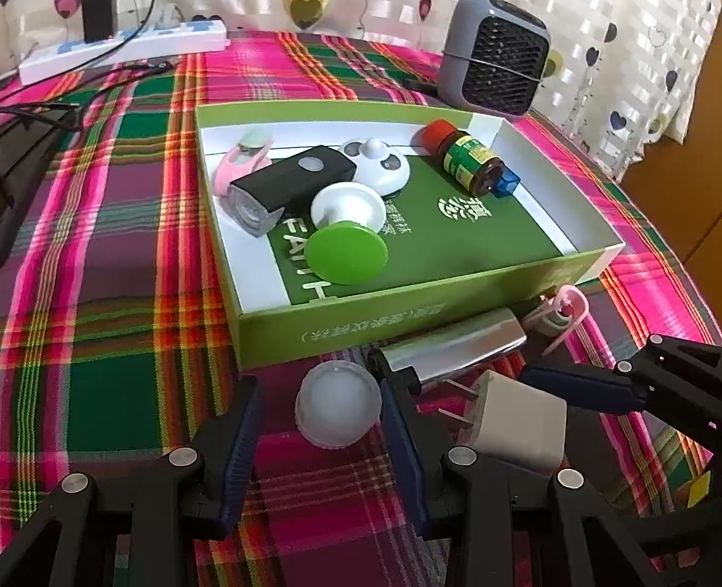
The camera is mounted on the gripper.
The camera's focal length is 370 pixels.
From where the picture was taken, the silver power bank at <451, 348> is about 14.7 centimeters away.
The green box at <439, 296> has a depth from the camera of 13.6 centimeters.
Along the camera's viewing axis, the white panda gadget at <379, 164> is 19.8 centimeters out.
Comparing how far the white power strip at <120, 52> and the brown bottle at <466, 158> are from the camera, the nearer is the brown bottle.
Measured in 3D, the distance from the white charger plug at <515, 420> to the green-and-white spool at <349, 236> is 9.2 centimeters.
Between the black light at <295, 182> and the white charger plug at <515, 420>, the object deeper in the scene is the black light.
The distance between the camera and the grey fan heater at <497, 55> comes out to 28.8 centimeters.
